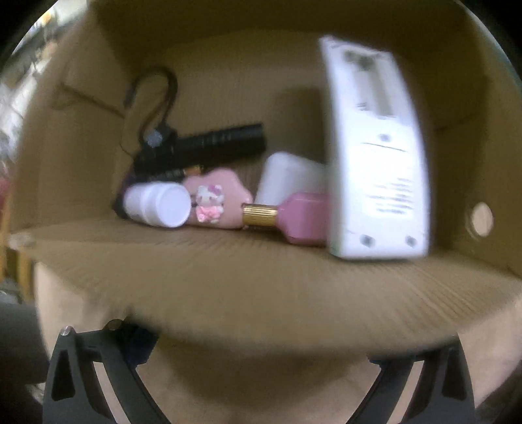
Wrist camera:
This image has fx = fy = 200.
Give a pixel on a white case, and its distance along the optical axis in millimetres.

column 287, row 176, 104 millimetres

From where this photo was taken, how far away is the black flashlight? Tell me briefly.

About 111 millimetres from the camera.

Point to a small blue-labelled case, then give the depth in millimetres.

I can't find the small blue-labelled case in this picture.

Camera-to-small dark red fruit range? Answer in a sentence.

I can't tell, because I don't see any small dark red fruit.

